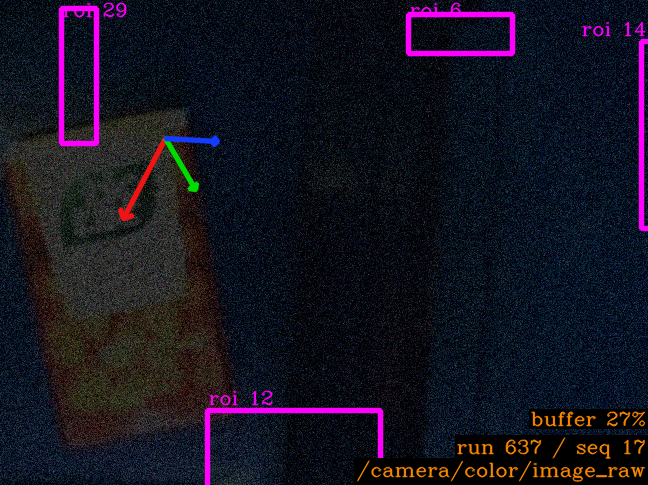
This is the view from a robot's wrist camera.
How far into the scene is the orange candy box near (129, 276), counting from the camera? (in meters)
0.192
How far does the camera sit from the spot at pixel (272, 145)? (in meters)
0.221
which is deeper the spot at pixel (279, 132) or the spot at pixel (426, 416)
spot at pixel (279, 132)
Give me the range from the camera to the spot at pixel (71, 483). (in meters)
0.219
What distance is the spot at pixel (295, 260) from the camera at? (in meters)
0.225
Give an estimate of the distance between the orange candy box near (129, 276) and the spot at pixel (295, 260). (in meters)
0.044
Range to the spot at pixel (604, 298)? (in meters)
0.244
